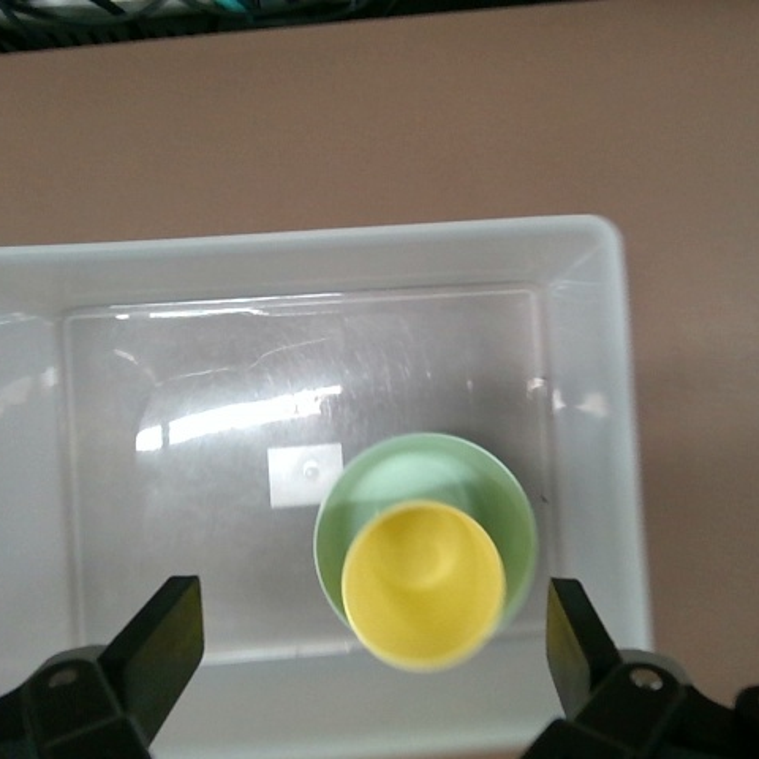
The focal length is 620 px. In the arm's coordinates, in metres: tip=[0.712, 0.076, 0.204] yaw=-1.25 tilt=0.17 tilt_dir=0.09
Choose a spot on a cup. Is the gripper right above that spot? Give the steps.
Cup: at (427, 536)
Going straight down, the gripper lands at: (382, 527)
Error right in the picture ≈ 0.024 m
Error up in the picture ≈ -0.007 m
Picture right, in the arm's axes = (cos(yaw), sin(yaw)) = (cos(-1.25), sin(-1.25)) = (0.315, -0.949)
Picture up, in the arm's axes = (-sin(yaw), cos(yaw)) = (0.949, 0.315)
Move = error right × picture right + error up × picture up = 0.024 × (0.315, -0.949) + (-0.007) × (0.949, 0.315) = (0.001, -0.025) m
Goal = tip + move = (0.712, 0.076) + (0.001, -0.025) = (0.713, 0.051) m
Distance to move = √(0.001² + (-0.025)²) = 0.025 m
Lined up (within 0.02 m)? 0.025 ≥ 0.02, so no
